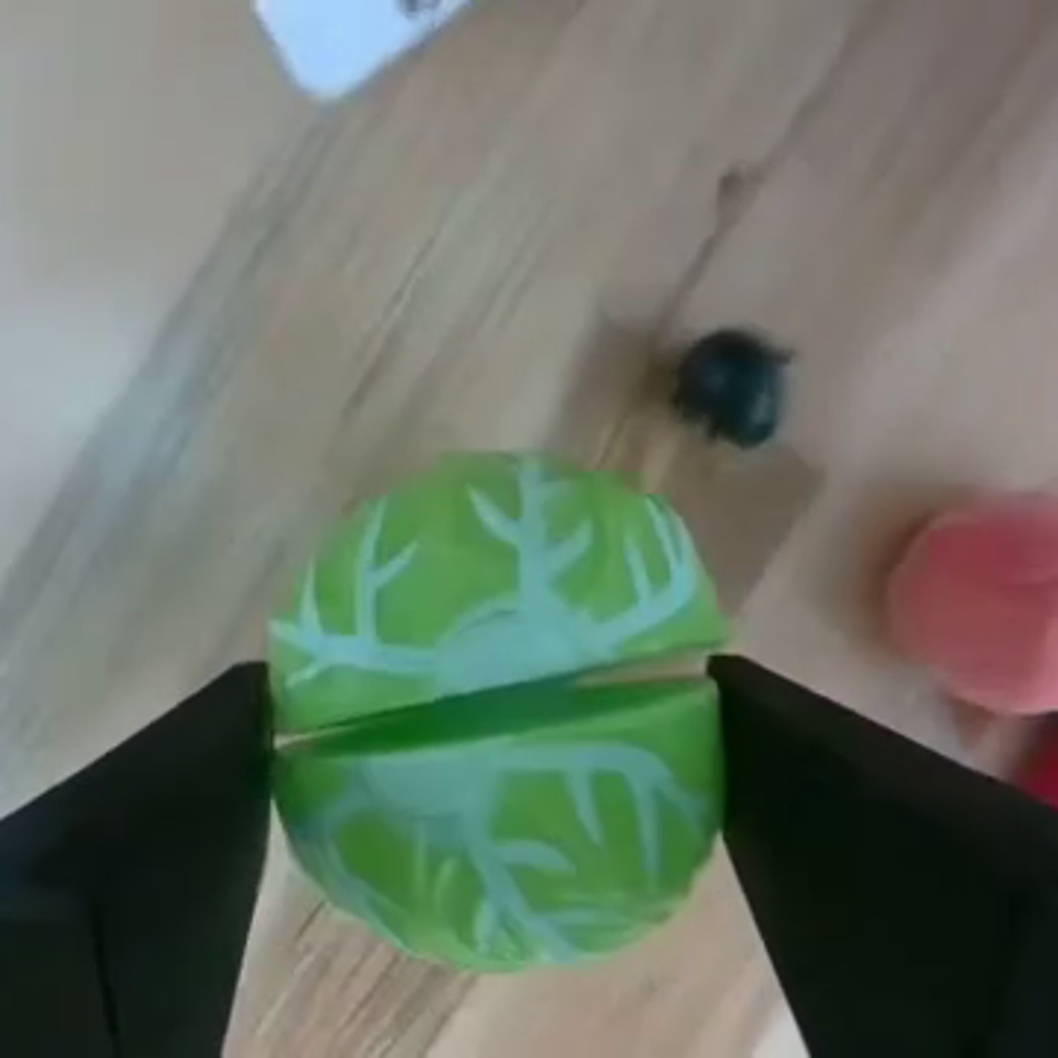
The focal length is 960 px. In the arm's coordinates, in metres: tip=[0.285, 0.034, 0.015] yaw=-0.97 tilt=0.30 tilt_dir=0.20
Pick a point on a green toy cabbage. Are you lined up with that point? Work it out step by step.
Green toy cabbage: at (498, 747)
Where the gripper would land: (484, 703)
Gap right in the image: about -0.004 m
Gap up in the image: about 0.001 m
Image right, in the arm's axes = (cos(yaw), sin(yaw)) = (cos(-0.97), sin(-0.97)) = (0.565, -0.825)
Image up, in the arm's axes = (-sin(yaw), cos(yaw)) = (0.825, 0.565)
Move = gap right * image right + gap up * image up = -0.004 * (0.565, -0.825) + 0.001 * (0.825, 0.565) = (-0.001, 0.004) m
Goal = tip + move = (0.285, 0.034) + (-0.001, 0.004) = (0.284, 0.038) m
Length of the move = sqrt((-0.001)^2 + 0.004^2) = 0.004 m
Lined up (within 0.02 m)? 0.004 < 0.02, so yes
